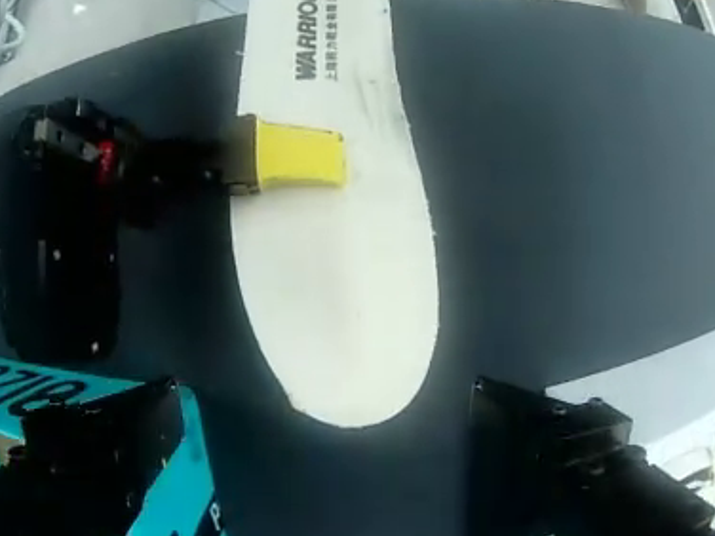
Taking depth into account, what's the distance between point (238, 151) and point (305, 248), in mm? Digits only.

48

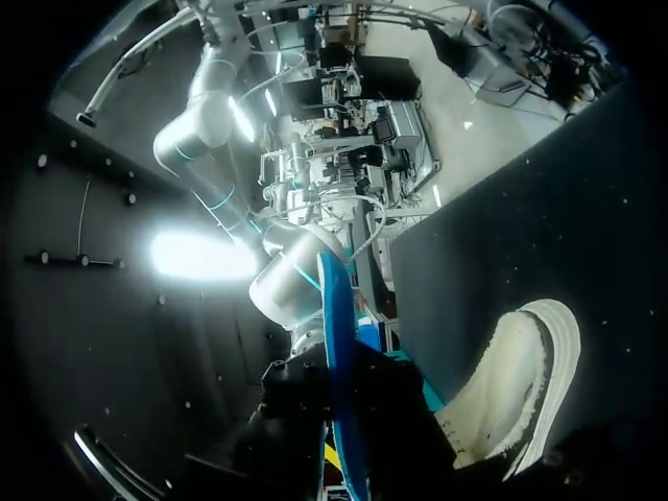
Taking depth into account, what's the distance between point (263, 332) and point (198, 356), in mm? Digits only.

1622

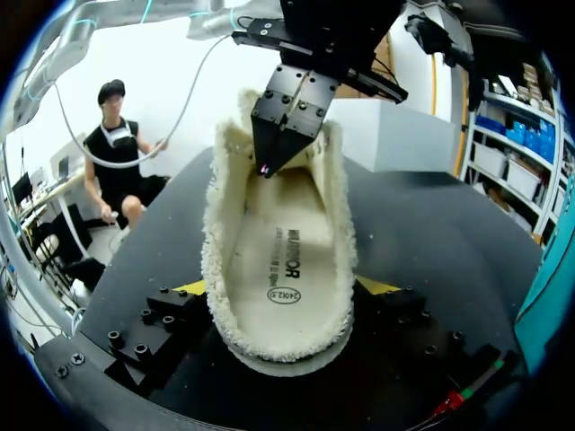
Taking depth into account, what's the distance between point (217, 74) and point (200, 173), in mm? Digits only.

1273

